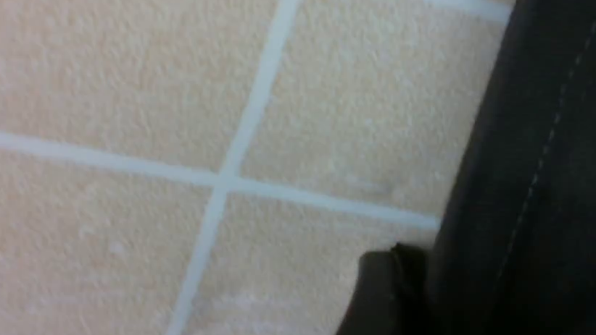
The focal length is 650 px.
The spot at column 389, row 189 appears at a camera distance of 11.1 cm.
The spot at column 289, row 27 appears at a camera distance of 9.5 cm.
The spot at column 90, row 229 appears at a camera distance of 10.5 cm.
